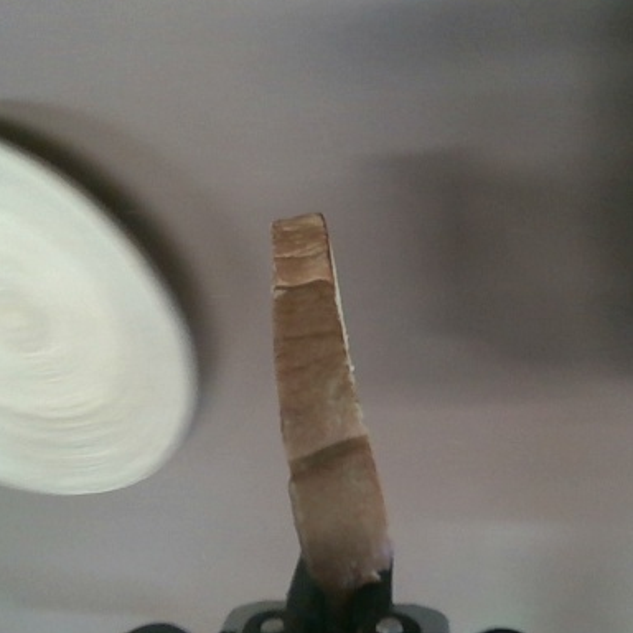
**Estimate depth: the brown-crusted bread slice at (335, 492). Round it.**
14 centimeters

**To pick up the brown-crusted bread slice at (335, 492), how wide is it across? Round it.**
2 centimeters

